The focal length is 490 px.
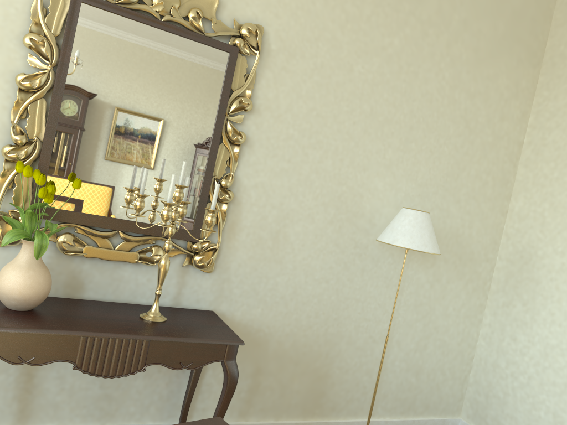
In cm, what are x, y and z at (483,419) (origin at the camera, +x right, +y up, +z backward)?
(145, -150, -356)

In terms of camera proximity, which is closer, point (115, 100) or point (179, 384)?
point (115, 100)

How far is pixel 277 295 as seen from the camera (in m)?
2.92

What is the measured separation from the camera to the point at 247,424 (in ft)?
9.57

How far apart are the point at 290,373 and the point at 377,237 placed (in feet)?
3.35

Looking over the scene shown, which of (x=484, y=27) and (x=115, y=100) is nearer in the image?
(x=115, y=100)

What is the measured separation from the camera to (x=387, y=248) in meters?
3.23

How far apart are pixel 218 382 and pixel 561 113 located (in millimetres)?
2915

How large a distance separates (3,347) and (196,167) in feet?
3.90

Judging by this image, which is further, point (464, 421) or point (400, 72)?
point (464, 421)

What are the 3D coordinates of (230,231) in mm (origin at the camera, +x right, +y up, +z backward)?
(-295, -107, -2738)

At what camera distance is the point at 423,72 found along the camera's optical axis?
3.18m

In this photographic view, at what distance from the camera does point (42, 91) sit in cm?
221

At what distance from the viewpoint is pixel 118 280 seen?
2.51 meters

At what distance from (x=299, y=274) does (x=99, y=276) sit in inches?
44.7

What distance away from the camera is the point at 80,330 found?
1963 mm

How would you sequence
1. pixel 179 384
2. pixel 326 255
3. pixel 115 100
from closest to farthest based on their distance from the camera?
pixel 115 100
pixel 179 384
pixel 326 255

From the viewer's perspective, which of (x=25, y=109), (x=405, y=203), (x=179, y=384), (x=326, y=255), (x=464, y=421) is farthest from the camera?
(x=464, y=421)

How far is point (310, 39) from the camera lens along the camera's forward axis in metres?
2.80

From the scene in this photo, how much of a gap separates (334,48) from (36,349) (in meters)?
2.18

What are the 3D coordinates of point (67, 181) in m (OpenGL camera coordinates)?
(-1.01, 0.14, -2.30)

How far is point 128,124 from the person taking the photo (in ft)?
7.82

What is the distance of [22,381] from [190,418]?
91 centimetres
